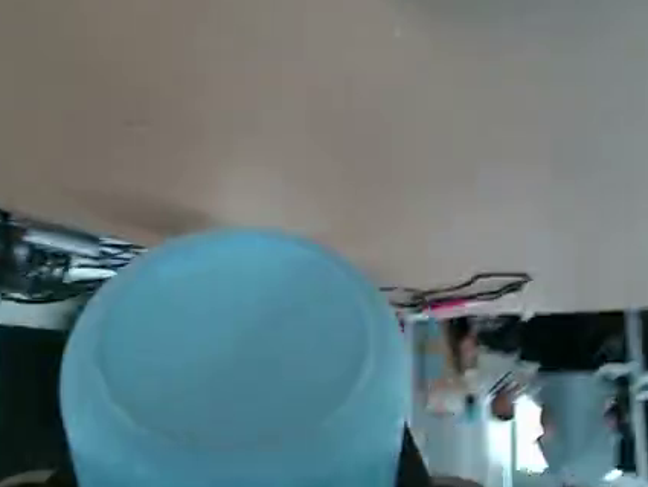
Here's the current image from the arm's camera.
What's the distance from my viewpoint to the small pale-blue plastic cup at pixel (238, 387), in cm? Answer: Roughly 9.1 centimetres
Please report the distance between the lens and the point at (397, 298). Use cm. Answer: Roughly 106.0 centimetres
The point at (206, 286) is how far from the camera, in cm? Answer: Roughly 10.2 centimetres
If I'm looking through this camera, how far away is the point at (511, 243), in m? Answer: Roughly 0.651 metres
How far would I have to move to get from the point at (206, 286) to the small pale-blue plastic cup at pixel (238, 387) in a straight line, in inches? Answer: Roughly 0.8 inches
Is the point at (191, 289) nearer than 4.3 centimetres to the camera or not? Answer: No
